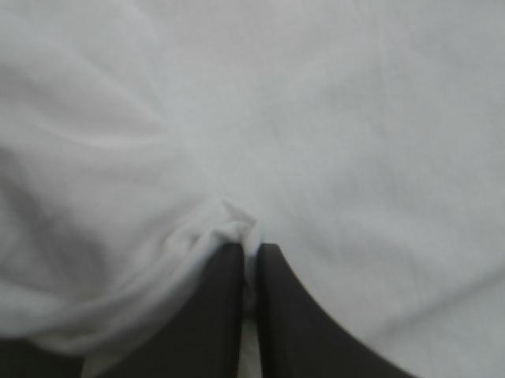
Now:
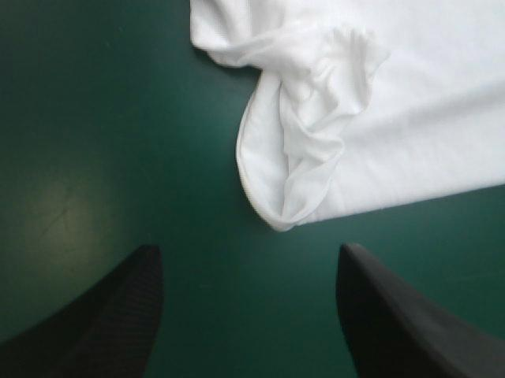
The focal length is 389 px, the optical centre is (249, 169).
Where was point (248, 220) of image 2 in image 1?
out of view
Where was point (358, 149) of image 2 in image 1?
out of view
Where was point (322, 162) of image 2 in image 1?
out of view
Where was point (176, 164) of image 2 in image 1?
out of view
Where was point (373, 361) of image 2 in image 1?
on the gripper
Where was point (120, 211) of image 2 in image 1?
out of view
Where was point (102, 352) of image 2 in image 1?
on the gripper
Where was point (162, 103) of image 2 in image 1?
out of view
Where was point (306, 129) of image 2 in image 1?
out of view
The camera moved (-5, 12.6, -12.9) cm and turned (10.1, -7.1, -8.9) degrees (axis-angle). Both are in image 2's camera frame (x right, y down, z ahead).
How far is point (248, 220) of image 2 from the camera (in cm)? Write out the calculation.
Match in image 1: out of view, so can't triangulate
Depth ≈ 26.4 cm
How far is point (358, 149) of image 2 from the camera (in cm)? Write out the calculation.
Match in image 1: out of view, so can't triangulate
Depth ≈ 26.1 cm
